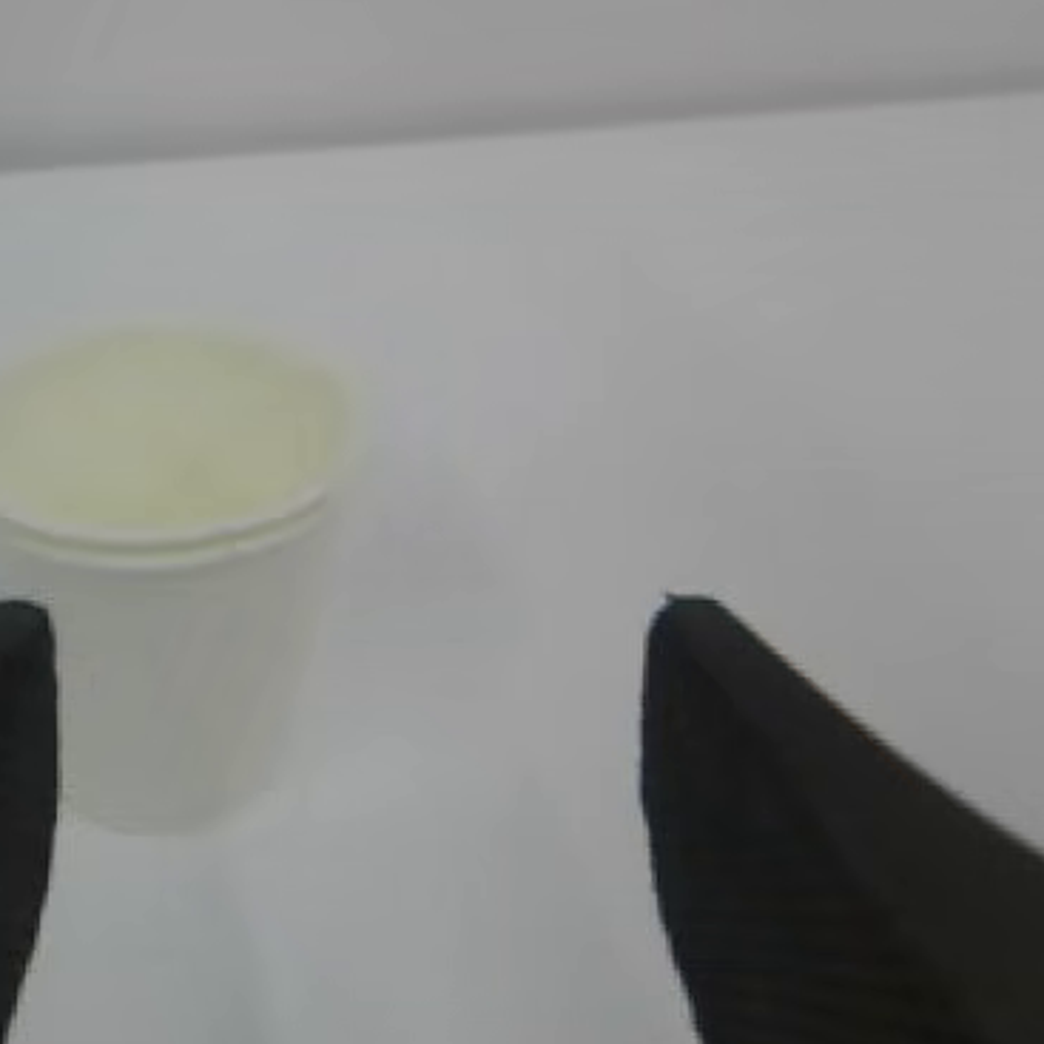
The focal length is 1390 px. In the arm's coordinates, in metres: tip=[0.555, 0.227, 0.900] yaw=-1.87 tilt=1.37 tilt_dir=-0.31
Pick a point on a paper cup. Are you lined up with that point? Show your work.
Paper cup: at (152, 567)
Spot straight below the gripper: below the picture
Gap right in the picture ≈ -0.028 m
Gap up in the picture ≈ 0.091 m
Picture right, in the arm's axes = (cos(yaw), sin(yaw)) = (cos(-1.87), sin(-1.87)) = (-0.295, -0.956)
Picture up, in the arm's axes = (-sin(yaw), cos(yaw)) = (0.956, -0.295)
Move = gap right * picture right + gap up * picture up = -0.028 * (-0.295, -0.956) + 0.091 * (0.956, -0.295) = (0.095, 0.000) m
Target = tip + move = (0.555, 0.227) + (0.095, 0.000) = (0.650, 0.227) m
Length of the move = sqrt(0.095^2 + 0.000^2) = 0.095 m
Lined up (within 0.02 m)? 0.095 >= 0.02, so no
